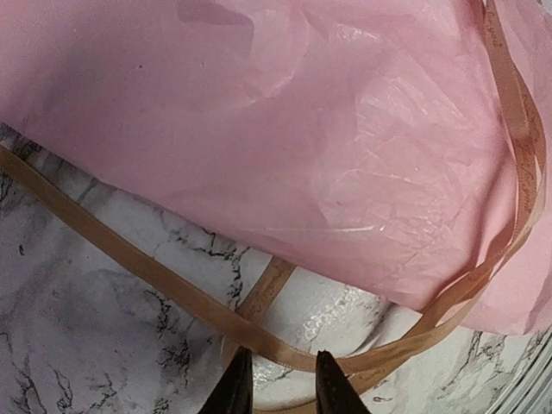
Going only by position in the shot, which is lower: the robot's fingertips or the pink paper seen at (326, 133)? In the shot, the robot's fingertips appear lower than the pink paper seen at (326, 133).
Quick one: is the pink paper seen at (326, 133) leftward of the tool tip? no
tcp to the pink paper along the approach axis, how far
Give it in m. 0.029 m or so.
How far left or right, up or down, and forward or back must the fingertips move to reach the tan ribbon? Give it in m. Estimate: 0.039 m to the right, 0.025 m down and 0.014 m forward.
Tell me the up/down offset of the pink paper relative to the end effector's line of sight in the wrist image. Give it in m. 0.073 m up in the wrist view.
